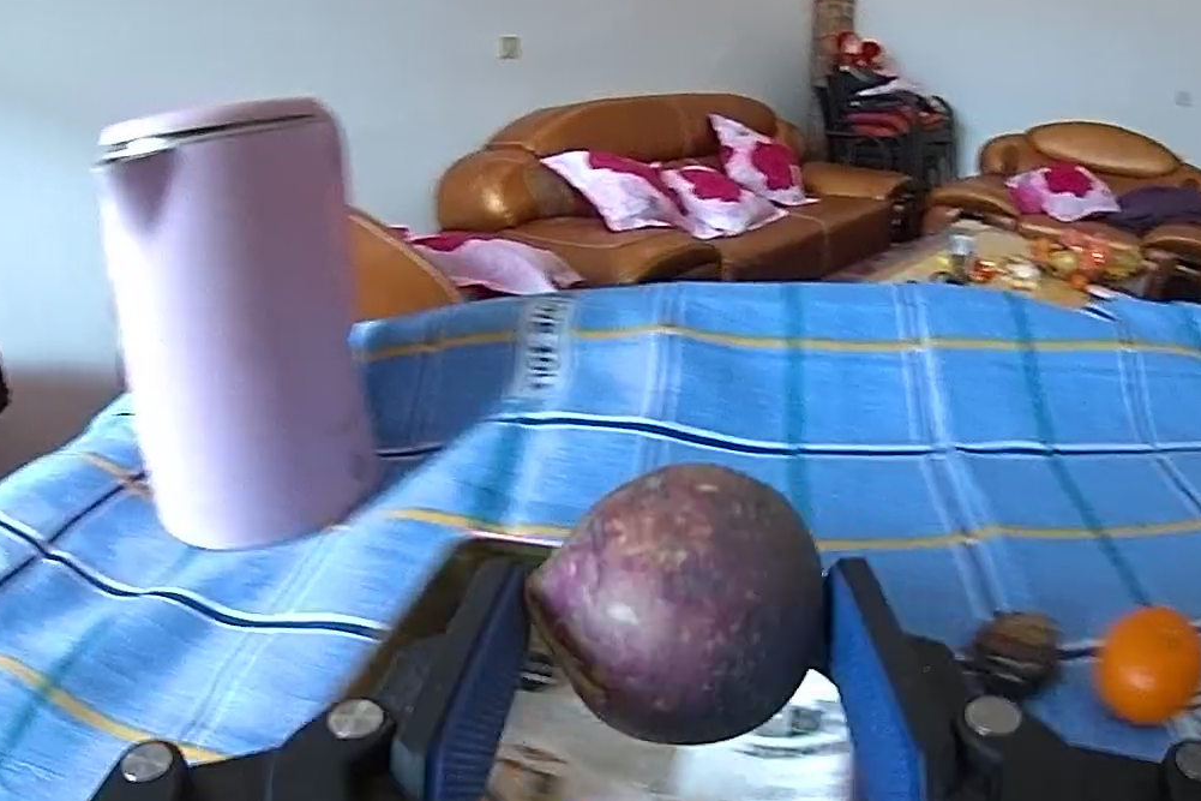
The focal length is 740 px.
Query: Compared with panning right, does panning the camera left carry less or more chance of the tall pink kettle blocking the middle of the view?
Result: more
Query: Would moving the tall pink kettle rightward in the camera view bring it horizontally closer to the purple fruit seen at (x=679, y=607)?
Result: yes
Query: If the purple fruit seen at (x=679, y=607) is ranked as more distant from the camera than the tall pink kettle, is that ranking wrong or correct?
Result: wrong
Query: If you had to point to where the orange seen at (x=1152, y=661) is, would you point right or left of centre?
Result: right
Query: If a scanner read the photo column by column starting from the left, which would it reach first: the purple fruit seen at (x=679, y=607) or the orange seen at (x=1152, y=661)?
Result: the purple fruit
